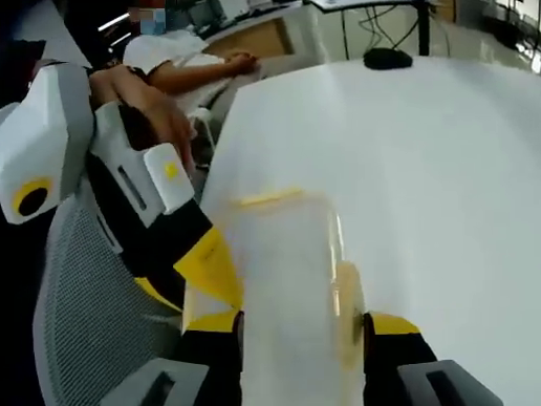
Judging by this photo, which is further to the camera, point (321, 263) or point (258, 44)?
point (258, 44)

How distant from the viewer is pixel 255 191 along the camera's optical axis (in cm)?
27.2

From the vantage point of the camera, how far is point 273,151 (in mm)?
298

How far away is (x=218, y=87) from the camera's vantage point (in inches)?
29.21

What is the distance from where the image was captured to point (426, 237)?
0.165 meters

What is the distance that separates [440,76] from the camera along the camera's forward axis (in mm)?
271

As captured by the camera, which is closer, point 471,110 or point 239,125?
point 471,110

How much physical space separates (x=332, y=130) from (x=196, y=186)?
209 millimetres

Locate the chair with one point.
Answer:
(91, 318)

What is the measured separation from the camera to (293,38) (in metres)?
1.533

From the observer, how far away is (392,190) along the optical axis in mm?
202

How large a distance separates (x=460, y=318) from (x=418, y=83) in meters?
0.360

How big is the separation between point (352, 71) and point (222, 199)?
1.095 feet

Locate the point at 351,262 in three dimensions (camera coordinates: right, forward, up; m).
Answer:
(0.072, 0.183, -0.053)

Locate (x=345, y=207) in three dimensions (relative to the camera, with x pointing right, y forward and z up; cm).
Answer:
(7.5, 21.3, -0.4)

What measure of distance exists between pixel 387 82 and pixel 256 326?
0.405m

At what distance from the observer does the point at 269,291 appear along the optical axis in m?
0.200

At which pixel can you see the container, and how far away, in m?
(285,297), 0.191 m

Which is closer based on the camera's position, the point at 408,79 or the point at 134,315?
the point at 134,315
